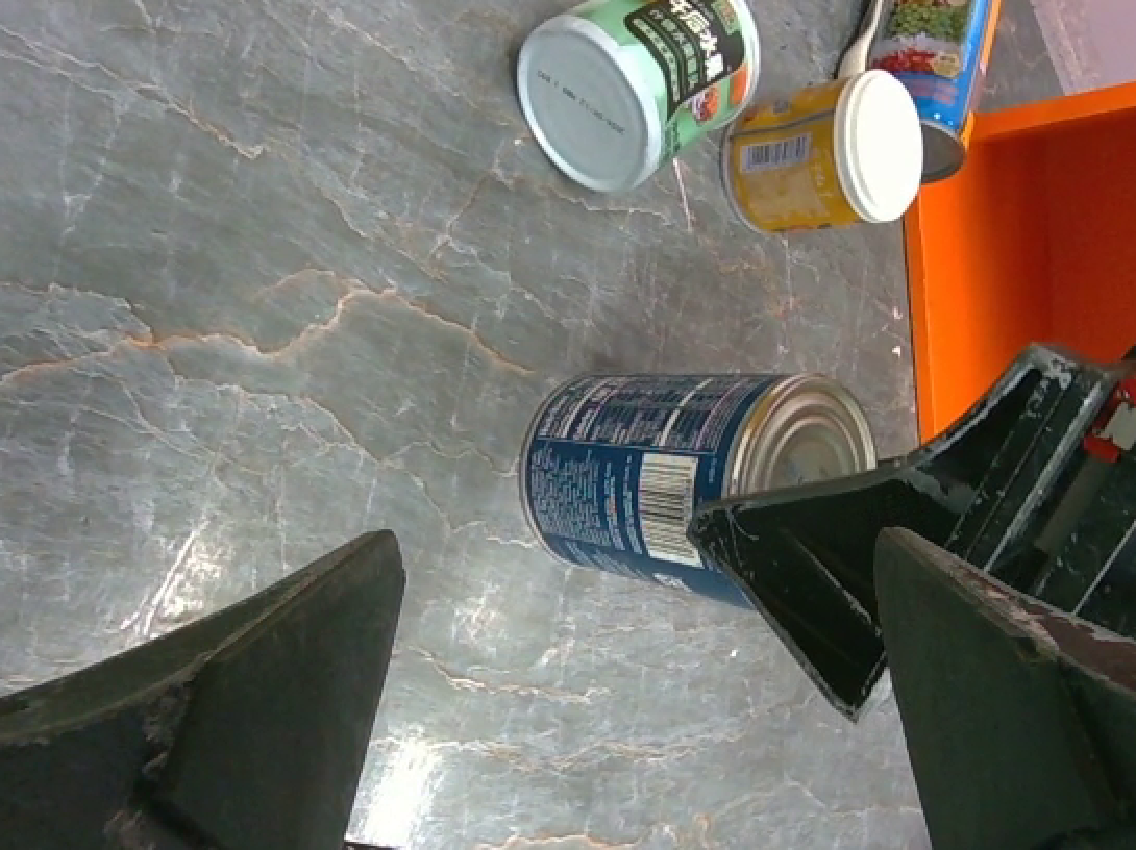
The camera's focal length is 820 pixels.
(1) To remove the yellow white-lidded can at pixel column 830, row 155 from the shot by discarding one half, right or left, which half goes?
Solution: right
(2) If a printed copy of the photo were rotated by 180 degrees twice, where would the blue-labelled tin at pixel column 936, row 34 be, left or right?
Solution: right
